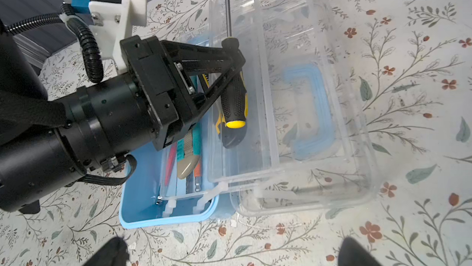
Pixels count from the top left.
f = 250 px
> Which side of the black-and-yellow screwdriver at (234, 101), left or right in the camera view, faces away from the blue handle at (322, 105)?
Left.
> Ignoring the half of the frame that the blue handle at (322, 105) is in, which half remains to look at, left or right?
Left.
